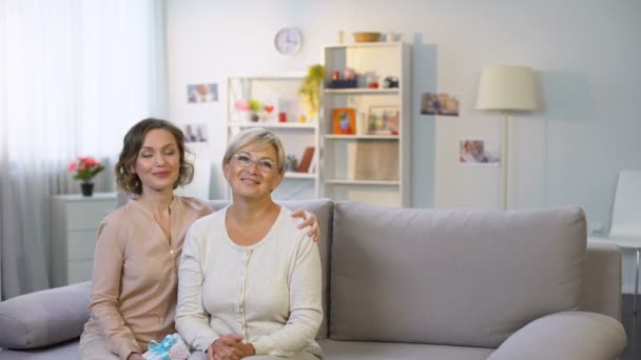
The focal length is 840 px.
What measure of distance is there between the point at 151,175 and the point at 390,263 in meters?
0.82

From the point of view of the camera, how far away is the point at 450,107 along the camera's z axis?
243 inches

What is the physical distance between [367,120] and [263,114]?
0.84 meters

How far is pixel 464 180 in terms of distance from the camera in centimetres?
620

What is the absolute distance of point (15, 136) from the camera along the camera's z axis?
5465mm

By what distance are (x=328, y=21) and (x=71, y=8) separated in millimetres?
1895

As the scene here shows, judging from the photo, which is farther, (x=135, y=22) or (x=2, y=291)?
(x=135, y=22)

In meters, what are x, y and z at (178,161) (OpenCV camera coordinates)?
(-0.45, -0.06, 2.64)

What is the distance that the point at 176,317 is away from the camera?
95.5 inches

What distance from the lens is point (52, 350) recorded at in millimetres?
2686

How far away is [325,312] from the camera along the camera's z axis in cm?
283

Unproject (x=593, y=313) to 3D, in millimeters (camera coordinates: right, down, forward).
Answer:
(846, 414, 2609)

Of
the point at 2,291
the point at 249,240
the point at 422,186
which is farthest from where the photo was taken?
the point at 422,186

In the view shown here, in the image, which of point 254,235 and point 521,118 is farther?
point 521,118

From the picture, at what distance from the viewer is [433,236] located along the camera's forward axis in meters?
2.75

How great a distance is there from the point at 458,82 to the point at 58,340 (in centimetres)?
409

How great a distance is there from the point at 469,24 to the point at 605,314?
3717 mm

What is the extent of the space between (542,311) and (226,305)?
39.2 inches

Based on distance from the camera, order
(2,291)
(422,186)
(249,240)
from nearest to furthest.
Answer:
(249,240) → (2,291) → (422,186)

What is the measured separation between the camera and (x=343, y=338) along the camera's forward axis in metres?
2.79

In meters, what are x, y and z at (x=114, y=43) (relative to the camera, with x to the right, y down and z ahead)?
(-1.54, -1.02, 6.29)

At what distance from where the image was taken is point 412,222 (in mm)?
2801
